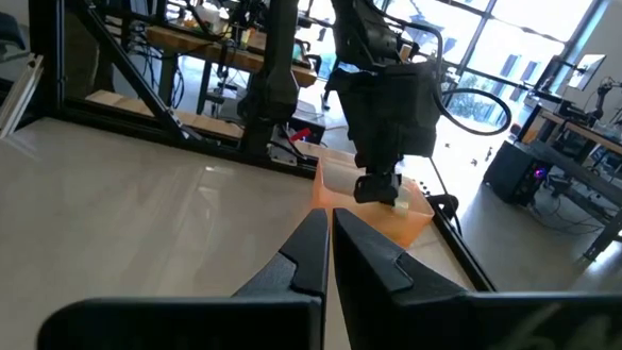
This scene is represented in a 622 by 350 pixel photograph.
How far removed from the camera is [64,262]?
0.345 m

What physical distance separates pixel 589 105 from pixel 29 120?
13.293ft

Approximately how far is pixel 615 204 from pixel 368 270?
3.424 m

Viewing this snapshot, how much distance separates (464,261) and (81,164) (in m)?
0.602

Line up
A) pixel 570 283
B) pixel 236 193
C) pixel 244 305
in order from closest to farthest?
pixel 244 305 → pixel 236 193 → pixel 570 283

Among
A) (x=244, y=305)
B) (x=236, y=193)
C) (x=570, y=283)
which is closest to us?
(x=244, y=305)

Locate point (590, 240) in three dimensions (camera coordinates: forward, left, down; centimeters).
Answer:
(277.3, -221.5, 52.3)

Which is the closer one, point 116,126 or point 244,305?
point 244,305

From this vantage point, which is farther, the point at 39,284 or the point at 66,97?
the point at 66,97

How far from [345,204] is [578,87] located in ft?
12.439

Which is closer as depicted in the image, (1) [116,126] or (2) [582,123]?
(1) [116,126]

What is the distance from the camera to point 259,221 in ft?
1.653

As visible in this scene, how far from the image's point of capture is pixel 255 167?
2.102ft

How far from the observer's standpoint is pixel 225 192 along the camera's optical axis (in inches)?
21.43

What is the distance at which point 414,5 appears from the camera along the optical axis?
4105 millimetres

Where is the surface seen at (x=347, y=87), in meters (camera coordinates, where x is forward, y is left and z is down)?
(0.441, -0.046, -0.111)

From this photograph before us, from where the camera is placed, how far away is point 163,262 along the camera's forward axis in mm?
384

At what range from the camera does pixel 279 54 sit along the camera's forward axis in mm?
576

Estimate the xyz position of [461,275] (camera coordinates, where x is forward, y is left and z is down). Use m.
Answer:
(0.537, -0.231, 0.153)

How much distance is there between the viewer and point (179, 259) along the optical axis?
0.395m

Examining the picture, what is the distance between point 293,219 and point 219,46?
1.201m

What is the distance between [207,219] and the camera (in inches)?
18.57

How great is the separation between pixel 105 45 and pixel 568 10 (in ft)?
16.924
